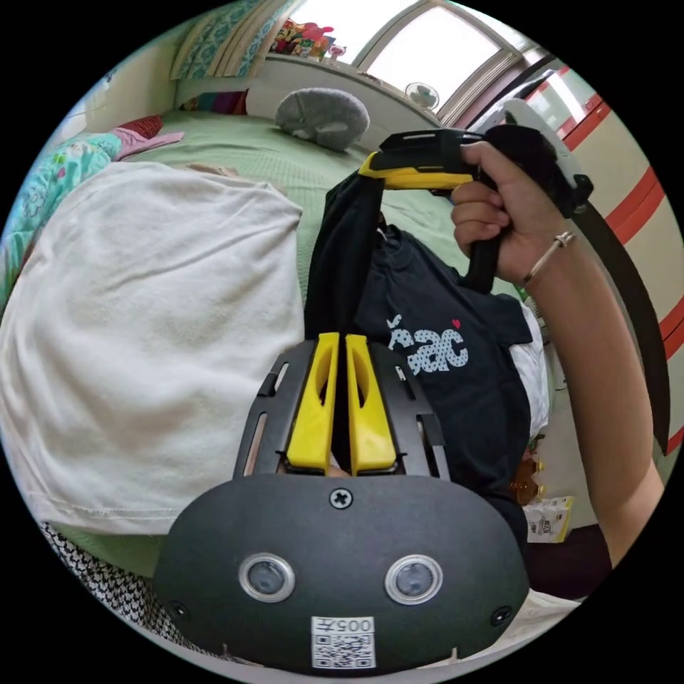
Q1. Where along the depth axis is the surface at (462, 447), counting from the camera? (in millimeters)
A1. Close to 336 mm.

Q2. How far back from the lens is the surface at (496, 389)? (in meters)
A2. It's roughly 0.453 m from the lens.

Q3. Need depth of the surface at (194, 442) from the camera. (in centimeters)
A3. The depth is 10.1 cm.

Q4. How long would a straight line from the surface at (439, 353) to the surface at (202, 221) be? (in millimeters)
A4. 461 mm

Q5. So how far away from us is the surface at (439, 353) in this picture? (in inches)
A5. Around 16.1 in.

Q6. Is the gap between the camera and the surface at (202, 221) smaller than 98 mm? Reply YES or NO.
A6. NO.

